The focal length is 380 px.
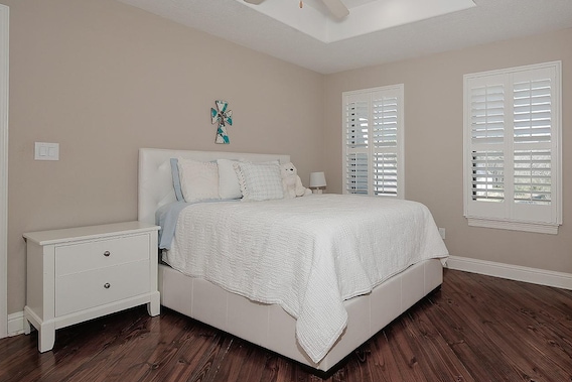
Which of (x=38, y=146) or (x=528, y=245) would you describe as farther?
(x=528, y=245)

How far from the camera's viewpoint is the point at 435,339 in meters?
2.46

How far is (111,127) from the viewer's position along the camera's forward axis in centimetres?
292

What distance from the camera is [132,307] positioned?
2.80 m

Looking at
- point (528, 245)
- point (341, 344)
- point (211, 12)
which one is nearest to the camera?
point (341, 344)

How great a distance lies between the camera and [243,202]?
3.06 meters

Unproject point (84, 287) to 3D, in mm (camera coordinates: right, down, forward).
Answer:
(-1242, 593, 2368)

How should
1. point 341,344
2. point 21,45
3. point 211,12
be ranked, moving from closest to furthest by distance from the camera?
point 341,344 → point 21,45 → point 211,12

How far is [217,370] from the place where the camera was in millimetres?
2067

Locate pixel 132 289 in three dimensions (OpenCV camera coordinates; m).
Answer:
(-1.04, 0.67, 2.62)

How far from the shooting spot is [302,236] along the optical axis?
6.67 feet

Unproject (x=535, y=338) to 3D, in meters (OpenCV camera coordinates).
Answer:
(1.58, 0.93, 2.48)

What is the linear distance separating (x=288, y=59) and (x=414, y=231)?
8.55 ft

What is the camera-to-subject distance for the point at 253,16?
3.23 meters

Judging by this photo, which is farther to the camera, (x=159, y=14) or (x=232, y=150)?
(x=232, y=150)

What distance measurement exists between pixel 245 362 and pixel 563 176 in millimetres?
3244

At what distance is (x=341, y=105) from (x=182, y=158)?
2.53m

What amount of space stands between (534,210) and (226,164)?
9.51 ft

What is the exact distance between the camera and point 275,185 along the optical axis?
11.1 feet

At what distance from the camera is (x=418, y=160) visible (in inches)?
172

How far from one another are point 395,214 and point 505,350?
1.03m

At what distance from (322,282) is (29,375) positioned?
158 centimetres
